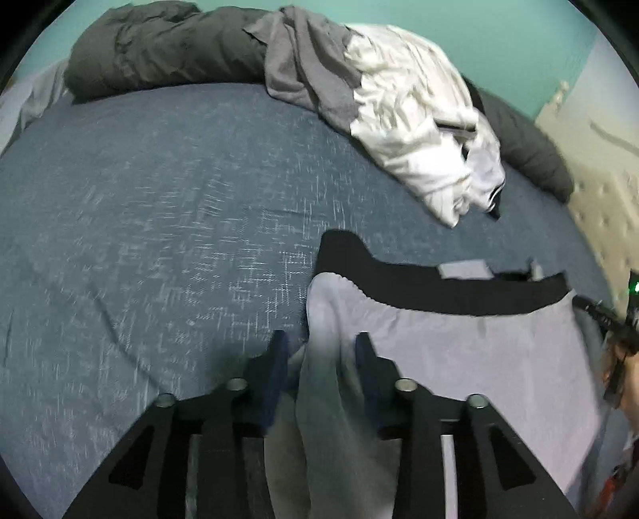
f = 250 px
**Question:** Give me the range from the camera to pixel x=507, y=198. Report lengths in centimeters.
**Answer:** 45.0

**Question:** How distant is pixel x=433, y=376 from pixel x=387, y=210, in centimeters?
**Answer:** 18.2

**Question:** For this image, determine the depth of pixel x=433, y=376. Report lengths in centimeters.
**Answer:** 15.2

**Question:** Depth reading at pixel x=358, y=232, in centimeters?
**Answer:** 22.9

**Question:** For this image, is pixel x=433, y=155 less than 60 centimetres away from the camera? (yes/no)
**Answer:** Yes

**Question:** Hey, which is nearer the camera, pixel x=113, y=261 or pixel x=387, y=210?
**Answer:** pixel x=113, y=261

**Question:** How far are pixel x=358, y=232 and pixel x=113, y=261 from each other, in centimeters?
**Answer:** 22.0

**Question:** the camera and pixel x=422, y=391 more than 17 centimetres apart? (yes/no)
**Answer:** No

